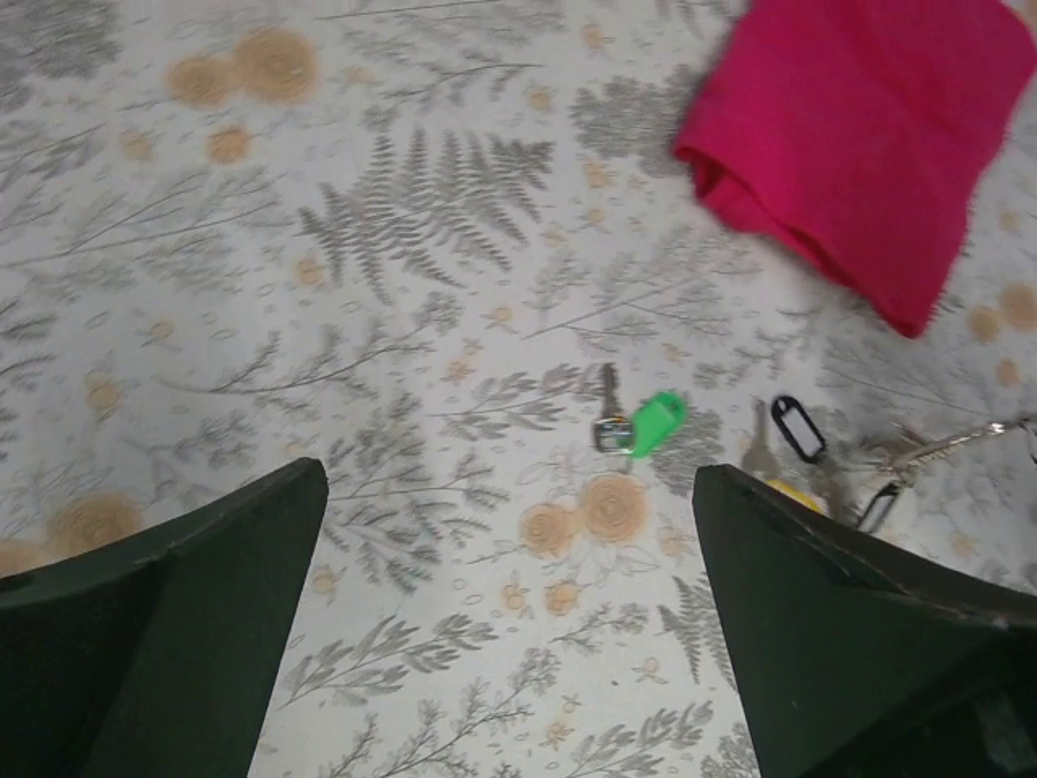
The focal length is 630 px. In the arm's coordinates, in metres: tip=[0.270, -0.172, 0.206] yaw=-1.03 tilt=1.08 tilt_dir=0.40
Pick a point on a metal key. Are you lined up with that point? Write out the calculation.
Metal key: pixel (611, 433)
Where the gripper would land if lowered vertically: (414, 497)
Gap right in the image: about 0.110 m
Gap up in the image: about 0.038 m
Image right, in the arm's axes = (cos(yaw), sin(yaw)) = (cos(-1.03), sin(-1.03)) = (0.515, -0.857)
Image up, in the arm's axes = (-sin(yaw), cos(yaw)) = (0.857, 0.515)
Move = gap right * image right + gap up * image up = 0.110 * (0.515, -0.857) + 0.038 * (0.857, 0.515) = (0.089, -0.075) m
New position = tip + move = (0.270, -0.172) + (0.089, -0.075) = (0.359, -0.247) m
Distance to move = sqrt(0.089^2 + (-0.075)^2) = 0.116 m
Lined up (within 0.02 m)? 0.116 >= 0.02, so no
